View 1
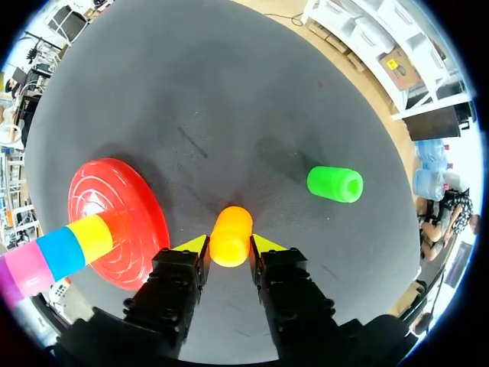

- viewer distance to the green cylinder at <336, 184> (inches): 3.8
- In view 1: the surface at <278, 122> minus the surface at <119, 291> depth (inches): -1.1
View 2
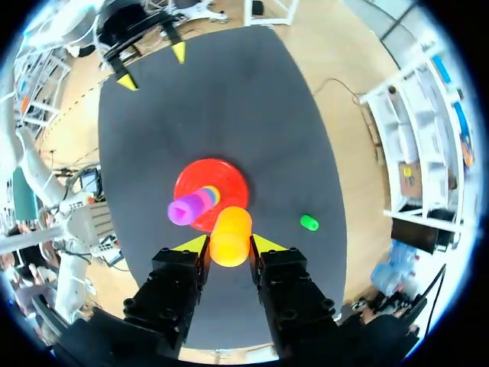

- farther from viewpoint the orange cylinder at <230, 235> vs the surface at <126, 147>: surface at <126, 147>
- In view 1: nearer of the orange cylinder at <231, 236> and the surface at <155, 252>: orange cylinder at <231, 236>
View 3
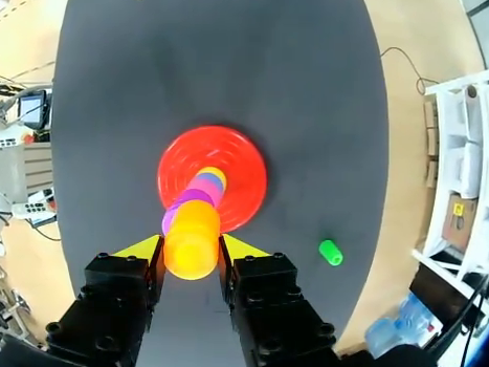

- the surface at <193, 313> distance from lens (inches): 15.7
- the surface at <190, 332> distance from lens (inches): 16.1
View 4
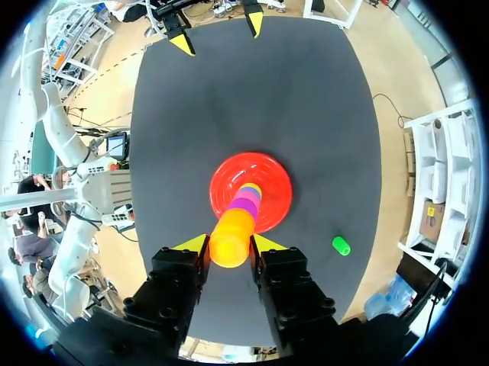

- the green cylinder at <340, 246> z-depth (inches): 10.8
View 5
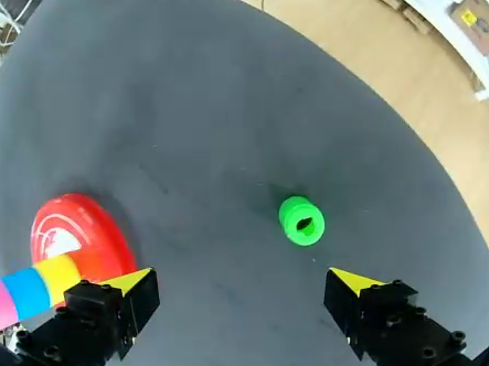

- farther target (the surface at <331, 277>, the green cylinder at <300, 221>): green cylinder at <300, 221>
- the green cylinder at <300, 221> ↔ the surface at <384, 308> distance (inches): 3.2
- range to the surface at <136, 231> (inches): 7.9
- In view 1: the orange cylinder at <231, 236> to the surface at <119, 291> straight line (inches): 10.0
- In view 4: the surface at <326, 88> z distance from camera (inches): 11.2
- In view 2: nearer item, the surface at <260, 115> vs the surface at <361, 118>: surface at <260, 115>
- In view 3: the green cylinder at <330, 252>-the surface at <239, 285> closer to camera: surface at <239, 285>
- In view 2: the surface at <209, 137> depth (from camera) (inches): 14.9
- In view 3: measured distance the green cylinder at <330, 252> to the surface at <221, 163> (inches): 9.4
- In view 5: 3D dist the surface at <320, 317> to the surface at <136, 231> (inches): 7.4
